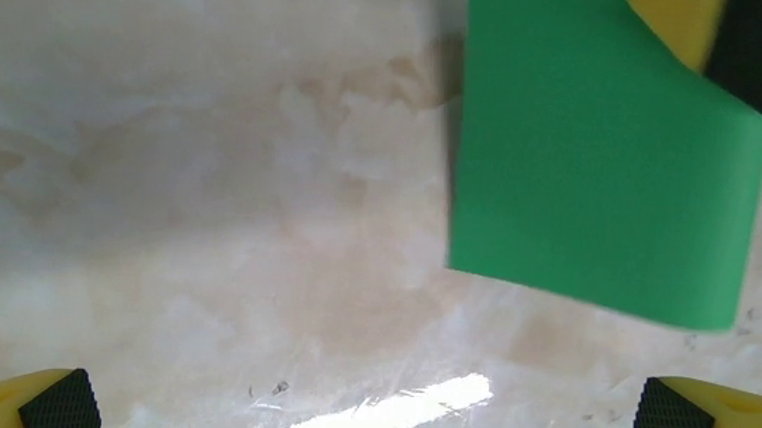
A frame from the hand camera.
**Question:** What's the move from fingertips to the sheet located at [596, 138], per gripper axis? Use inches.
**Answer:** Right by 2.8 inches, up by 0.6 inches, forward by 3.6 inches.

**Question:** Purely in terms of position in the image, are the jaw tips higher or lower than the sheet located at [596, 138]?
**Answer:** Lower.

